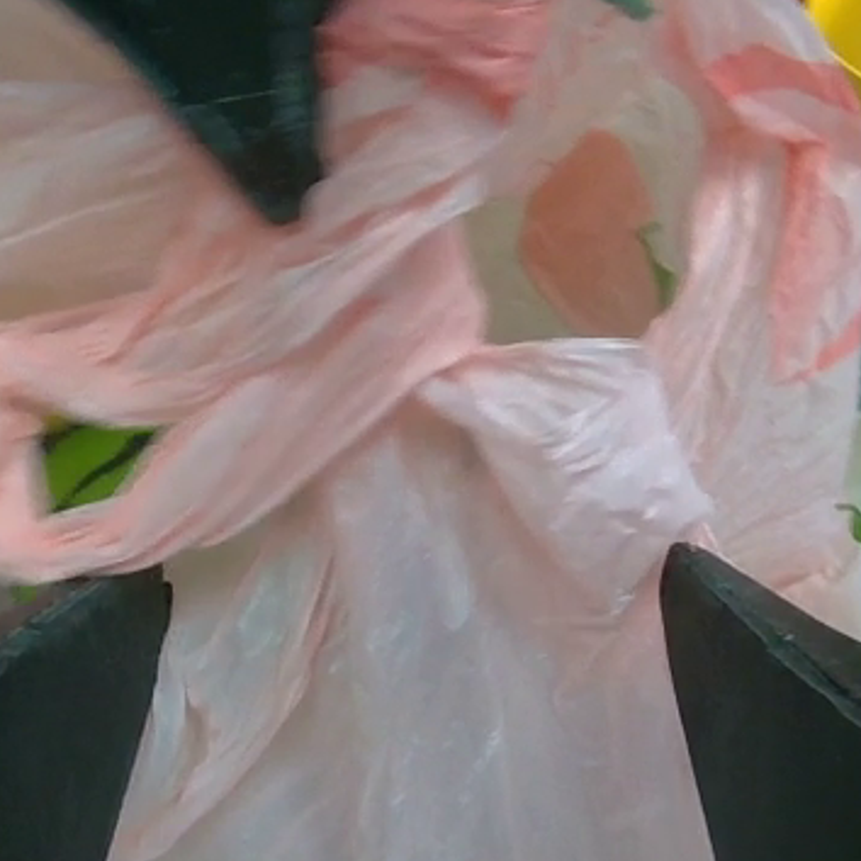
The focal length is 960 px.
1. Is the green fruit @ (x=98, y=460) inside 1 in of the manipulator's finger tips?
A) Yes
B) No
B
